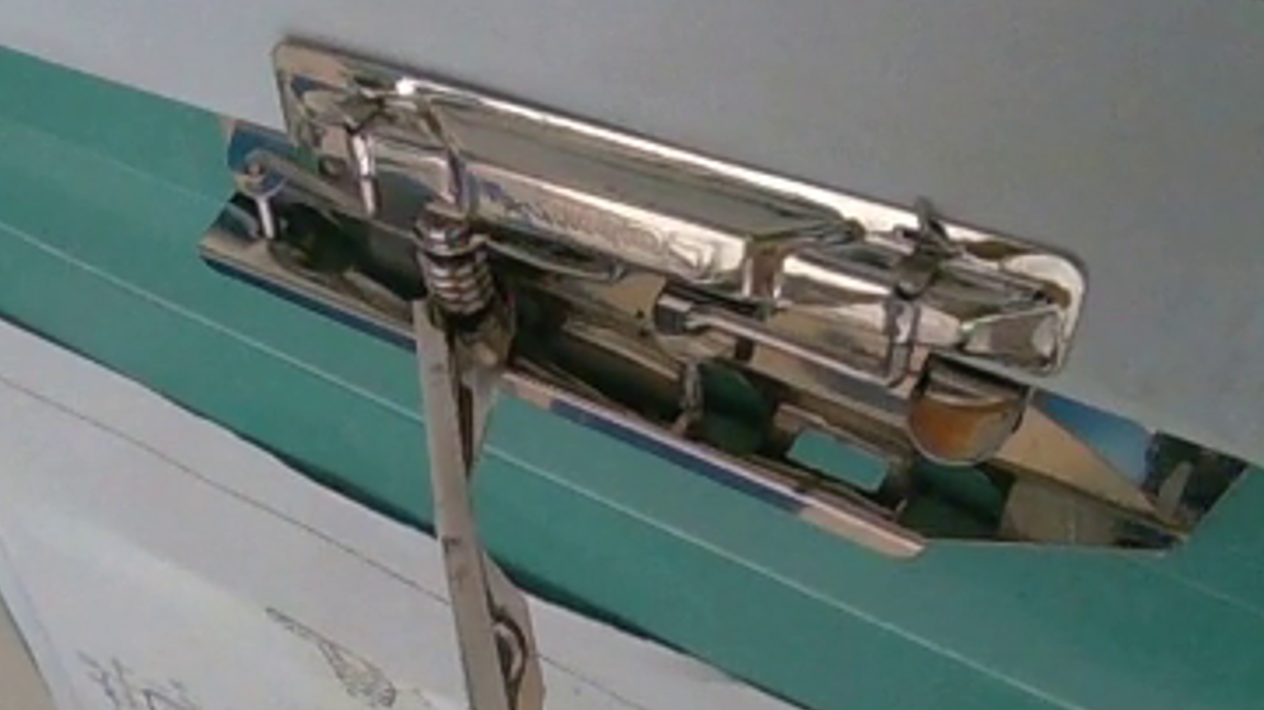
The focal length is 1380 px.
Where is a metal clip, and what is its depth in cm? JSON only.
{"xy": [835, 351], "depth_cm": 11.4}
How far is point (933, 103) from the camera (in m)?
0.094
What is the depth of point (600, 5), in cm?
10.4
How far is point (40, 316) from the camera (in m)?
0.195
